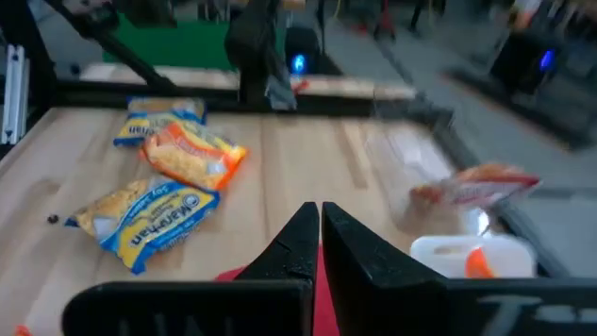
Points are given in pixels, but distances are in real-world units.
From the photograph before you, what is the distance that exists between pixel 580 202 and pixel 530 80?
64.77 inches

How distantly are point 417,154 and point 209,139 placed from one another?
372 millimetres

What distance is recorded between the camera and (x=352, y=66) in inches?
122.66

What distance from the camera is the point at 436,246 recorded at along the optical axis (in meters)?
0.32

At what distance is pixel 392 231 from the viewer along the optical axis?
0.42 metres

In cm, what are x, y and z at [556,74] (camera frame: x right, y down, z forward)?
(268.4, -97.4, 316.3)

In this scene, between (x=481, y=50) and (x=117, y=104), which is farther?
(x=481, y=50)

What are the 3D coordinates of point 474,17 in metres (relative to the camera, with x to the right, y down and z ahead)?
(2.601, -2.218, 4.492)

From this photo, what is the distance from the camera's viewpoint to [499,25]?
14.305 ft

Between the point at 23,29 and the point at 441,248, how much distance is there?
26.05 inches

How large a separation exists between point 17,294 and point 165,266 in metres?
0.14

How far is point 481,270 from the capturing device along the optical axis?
313mm

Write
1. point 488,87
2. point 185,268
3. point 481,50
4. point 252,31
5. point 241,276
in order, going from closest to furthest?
1. point 241,276
2. point 185,268
3. point 252,31
4. point 488,87
5. point 481,50

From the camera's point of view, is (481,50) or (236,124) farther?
(481,50)

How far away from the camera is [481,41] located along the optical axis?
4.33 m

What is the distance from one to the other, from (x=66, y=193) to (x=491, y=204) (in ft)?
1.81

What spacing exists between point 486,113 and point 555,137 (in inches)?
22.37

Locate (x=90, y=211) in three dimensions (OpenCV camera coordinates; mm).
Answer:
(-238, 50, 347)

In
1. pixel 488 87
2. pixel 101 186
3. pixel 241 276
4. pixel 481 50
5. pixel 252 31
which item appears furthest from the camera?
pixel 481 50

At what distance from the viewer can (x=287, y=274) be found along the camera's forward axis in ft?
0.20

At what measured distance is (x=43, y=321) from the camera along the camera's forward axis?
0.936 feet

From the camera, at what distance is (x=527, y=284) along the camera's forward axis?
0.118 feet

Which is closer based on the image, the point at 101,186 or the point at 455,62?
the point at 101,186
